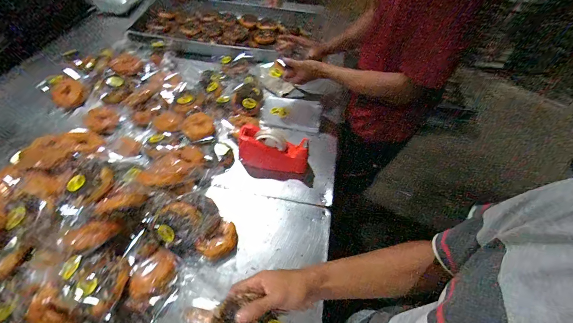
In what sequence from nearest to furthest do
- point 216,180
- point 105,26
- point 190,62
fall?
point 216,180 < point 190,62 < point 105,26

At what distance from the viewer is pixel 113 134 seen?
850 mm

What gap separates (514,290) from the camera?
214 mm

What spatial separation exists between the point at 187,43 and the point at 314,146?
2.202ft

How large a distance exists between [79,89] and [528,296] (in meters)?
1.13

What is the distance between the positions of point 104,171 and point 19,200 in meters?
0.16

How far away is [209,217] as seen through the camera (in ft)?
2.10

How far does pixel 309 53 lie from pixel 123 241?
769 mm

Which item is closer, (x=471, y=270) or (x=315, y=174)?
(x=471, y=270)

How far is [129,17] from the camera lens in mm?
1329

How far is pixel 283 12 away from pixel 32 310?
1.31 metres

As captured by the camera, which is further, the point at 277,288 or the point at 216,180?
the point at 216,180

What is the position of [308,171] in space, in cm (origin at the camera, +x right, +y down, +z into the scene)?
(6.3, 2.8, 77.3)

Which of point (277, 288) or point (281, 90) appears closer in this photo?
point (277, 288)

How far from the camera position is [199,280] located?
0.60 m

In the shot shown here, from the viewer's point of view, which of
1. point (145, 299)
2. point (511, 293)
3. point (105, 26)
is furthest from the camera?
point (105, 26)

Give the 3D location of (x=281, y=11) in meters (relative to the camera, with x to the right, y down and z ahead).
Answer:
(-0.021, -0.688, 1.242)

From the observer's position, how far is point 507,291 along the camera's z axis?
218 millimetres

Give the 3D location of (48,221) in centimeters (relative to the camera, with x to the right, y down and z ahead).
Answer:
(-50.5, 12.6, 57.3)

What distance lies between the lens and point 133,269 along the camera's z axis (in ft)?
1.79

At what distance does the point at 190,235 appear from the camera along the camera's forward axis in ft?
2.01

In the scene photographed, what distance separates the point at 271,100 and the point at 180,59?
0.42 m

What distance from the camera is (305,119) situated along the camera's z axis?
3.132 ft
